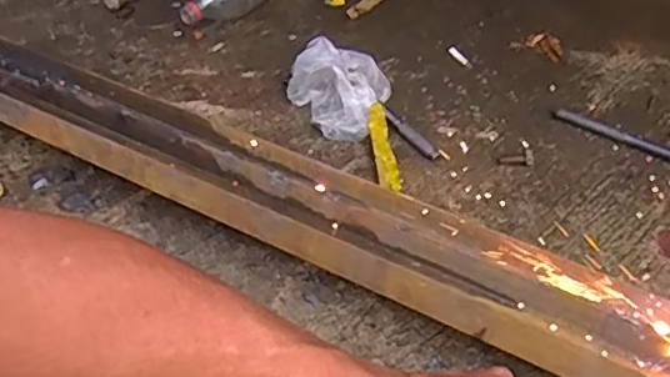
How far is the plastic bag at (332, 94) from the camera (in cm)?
93.5
